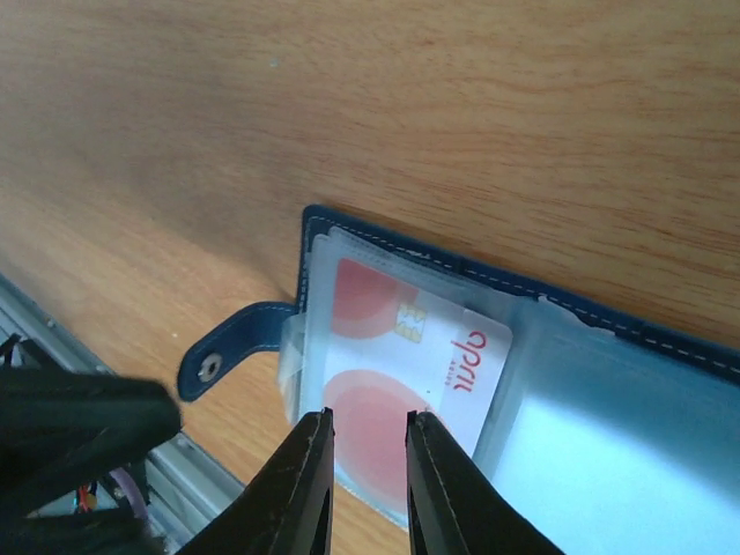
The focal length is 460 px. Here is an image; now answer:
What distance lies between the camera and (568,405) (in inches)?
4.09

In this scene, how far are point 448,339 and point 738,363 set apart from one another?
60mm

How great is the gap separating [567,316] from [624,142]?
0.039m

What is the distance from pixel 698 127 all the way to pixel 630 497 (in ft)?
0.256

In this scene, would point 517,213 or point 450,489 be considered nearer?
point 450,489

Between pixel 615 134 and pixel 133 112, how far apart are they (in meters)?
0.199

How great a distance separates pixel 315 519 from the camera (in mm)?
78

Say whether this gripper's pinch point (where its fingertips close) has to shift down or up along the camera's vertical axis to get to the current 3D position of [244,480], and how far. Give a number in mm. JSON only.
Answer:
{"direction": "down", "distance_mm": 73}

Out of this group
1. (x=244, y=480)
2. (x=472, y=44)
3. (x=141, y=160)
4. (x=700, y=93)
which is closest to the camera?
(x=700, y=93)

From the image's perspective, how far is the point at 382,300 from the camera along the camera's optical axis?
12.9cm

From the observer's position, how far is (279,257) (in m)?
0.169

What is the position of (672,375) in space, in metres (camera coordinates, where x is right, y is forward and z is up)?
(0.062, 0.091, -0.020)

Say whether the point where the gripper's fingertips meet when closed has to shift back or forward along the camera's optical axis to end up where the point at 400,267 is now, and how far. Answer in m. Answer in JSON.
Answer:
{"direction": "forward", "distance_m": 0.029}

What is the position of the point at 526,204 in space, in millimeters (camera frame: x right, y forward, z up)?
(38, 108, 17)

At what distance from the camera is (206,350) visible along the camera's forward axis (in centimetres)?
14.3

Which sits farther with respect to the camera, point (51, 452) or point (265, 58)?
point (265, 58)

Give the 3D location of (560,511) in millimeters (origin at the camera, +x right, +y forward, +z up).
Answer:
(48, 111, -59)

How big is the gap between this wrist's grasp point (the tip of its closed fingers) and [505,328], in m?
0.042

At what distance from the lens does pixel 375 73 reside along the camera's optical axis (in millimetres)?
124

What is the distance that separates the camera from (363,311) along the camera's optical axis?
0.135 metres

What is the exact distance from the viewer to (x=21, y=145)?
11.95 inches

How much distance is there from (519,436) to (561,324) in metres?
0.032

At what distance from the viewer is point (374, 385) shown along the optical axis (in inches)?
5.55

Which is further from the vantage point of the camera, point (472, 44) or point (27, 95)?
point (27, 95)

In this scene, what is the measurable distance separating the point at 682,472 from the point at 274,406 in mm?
150

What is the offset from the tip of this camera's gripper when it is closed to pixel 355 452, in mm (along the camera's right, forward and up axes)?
(-4, 61, -28)

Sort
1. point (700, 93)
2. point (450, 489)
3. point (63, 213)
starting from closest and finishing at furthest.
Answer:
1. point (450, 489)
2. point (700, 93)
3. point (63, 213)
